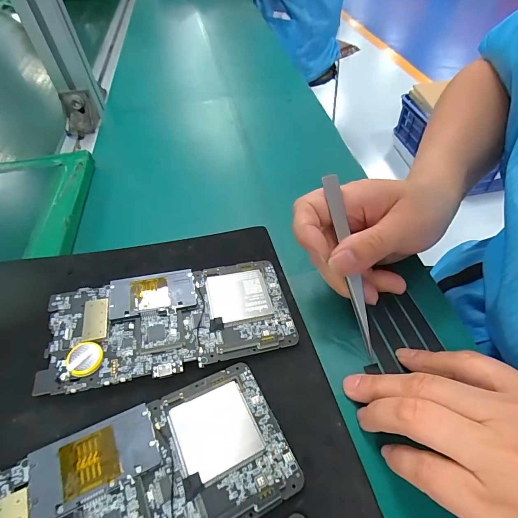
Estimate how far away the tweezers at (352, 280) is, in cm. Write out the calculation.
Edges: (329, 175), (373, 360)
Real size across the line of sight ≈ 12.5 cm
Size in the image = √((373 - 329)² + (360 - 175)²) = 190 px
Focal length ≈ 320 px
Distance from the camera = focal length × real size / size in the image = 320 × 12.5 / 190 = 21.1 cm
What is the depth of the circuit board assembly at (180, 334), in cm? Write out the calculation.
Edges: (37, 372), (296, 327)
Real size across the line of sight ≈ 17.6 cm
Size in the image = √((296 - 37)² + (372 - 327)²) = 263 px
Distance from the camera = focal length × real size / size in the image = 320 × 17.6 / 263 = 21.4 cm
